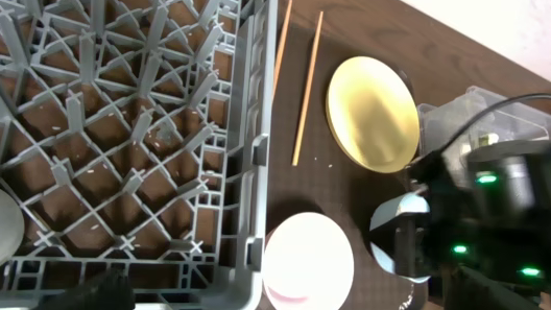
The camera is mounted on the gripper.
Checking: how far is the spot at pixel (x=54, y=206) from my camera right now? I need it in millimeters. Digits only. Answer: 307
When you look at this photo, can you tell me which of the two, the spot at pixel (x=164, y=63) or the spot at pixel (x=152, y=289), is positioned farther away from the camera that took it? Answer: spot at pixel (x=164, y=63)
Distance of the spot at pixel (x=282, y=173) from the lens? I need it in millimeters. Digits only. Answer: 435
Depth reading at the spot at pixel (x=123, y=31)? I need it in millimeters. Digits only. Answer: 370
distance from the spot at pixel (x=152, y=289) to the spot at pixel (x=54, y=206)? I need it in millimeters. Digits only. Answer: 118
What's the z-distance of the spot at pixel (x=178, y=128) from the camera? I need it in millimeters. Digits only. Answer: 377
how far is it the spot at pixel (x=282, y=173) to the spot at pixel (x=415, y=210)
I need it in millimeters. Digits only. Answer: 165
